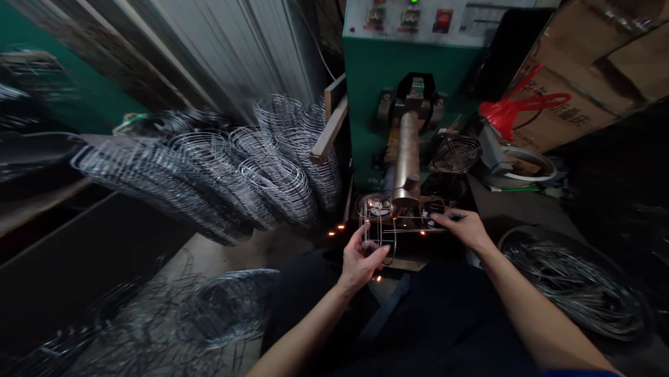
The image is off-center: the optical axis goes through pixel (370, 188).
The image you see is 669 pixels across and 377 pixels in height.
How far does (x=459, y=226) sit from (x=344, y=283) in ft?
0.83

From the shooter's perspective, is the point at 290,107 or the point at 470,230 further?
the point at 290,107

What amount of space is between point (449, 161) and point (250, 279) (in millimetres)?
780

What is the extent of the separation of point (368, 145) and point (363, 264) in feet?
1.64

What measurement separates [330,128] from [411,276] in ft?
2.90

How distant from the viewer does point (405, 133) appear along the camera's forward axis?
1.072 ft

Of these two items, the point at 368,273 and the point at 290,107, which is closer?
the point at 368,273

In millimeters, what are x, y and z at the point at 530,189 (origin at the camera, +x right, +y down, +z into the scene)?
(805, 6, 825)

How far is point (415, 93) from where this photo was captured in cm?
34.8

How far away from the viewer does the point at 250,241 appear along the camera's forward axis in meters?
0.99

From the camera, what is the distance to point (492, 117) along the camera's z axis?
1.568 feet

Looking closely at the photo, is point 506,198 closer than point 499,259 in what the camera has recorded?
No

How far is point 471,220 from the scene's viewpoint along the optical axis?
0.32 metres

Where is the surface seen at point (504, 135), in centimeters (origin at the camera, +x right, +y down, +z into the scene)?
(40.2, -20.7, 49.2)

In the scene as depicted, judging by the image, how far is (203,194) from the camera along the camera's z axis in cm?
64.5

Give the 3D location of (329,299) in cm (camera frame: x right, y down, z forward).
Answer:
(-7.2, 25.5, 28.3)

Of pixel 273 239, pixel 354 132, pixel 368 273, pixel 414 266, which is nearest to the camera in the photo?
pixel 368 273

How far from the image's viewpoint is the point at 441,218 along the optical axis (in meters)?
0.33

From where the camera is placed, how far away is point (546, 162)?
2.597 ft

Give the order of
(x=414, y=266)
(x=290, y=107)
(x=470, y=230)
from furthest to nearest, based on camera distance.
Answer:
1. (x=414, y=266)
2. (x=290, y=107)
3. (x=470, y=230)

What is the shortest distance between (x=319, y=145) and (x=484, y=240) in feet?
1.38

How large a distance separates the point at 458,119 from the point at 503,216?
60.7cm

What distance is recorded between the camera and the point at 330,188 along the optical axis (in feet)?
2.36
